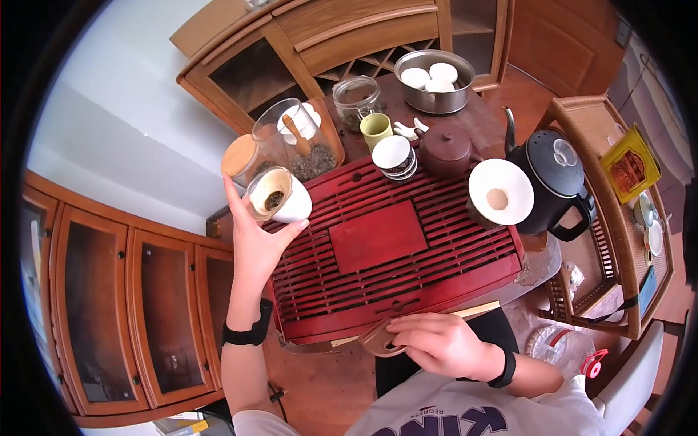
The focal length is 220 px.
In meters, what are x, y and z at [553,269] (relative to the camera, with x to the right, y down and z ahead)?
(0.357, 0.063, 0.290)

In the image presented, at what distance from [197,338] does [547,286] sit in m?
1.506

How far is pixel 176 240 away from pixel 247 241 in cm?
84.2

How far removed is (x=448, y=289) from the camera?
294 mm

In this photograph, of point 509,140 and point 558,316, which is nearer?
point 509,140

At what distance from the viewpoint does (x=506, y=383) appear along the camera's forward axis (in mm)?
200

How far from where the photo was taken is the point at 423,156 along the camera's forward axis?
31.8 cm

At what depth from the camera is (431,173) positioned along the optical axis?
32.9 centimetres

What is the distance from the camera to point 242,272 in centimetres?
25.7

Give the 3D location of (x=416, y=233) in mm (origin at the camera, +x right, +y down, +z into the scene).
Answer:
(85, -2, 326)

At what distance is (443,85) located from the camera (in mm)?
358

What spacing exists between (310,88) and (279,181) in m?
0.708

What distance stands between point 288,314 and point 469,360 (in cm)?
29.6

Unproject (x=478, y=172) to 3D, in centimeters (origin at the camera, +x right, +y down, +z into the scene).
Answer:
(14.0, -7.2, 22.7)

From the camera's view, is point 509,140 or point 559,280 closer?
point 509,140

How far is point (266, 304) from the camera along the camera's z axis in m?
0.322

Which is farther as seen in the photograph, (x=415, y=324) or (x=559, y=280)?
(x=559, y=280)

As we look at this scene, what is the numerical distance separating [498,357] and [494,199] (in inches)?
8.14

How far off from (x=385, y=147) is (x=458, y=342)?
255 millimetres

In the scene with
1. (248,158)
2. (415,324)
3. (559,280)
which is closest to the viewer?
(415,324)

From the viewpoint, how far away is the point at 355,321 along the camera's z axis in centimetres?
32.3

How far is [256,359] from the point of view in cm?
25.9

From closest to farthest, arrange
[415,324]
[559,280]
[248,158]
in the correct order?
[415,324]
[248,158]
[559,280]
